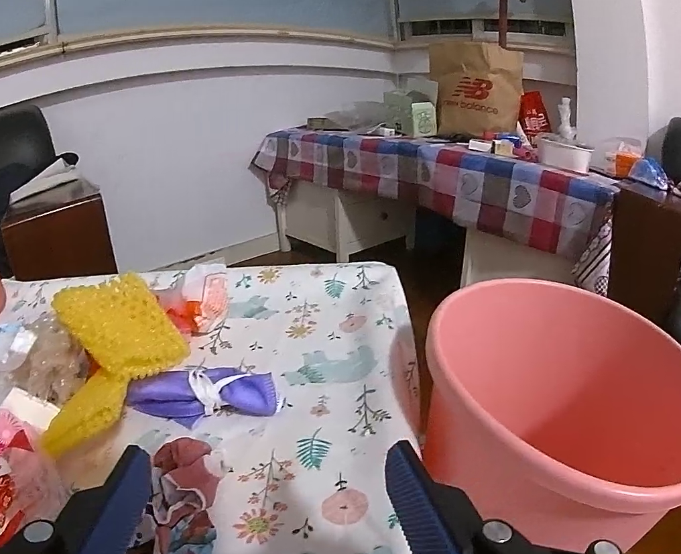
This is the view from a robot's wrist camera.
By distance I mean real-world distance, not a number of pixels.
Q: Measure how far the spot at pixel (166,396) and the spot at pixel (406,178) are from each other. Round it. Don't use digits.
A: one hundred nine centimetres
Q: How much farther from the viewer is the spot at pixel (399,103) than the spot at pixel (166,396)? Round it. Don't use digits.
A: one hundred twenty-one centimetres
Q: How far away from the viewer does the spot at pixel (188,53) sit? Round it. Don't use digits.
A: one hundred twenty-five centimetres
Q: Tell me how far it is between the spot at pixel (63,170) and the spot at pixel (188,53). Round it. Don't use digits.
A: sixty-nine centimetres
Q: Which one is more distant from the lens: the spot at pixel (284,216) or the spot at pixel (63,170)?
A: the spot at pixel (284,216)
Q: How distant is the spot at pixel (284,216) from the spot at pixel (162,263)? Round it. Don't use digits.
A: fifty-six centimetres
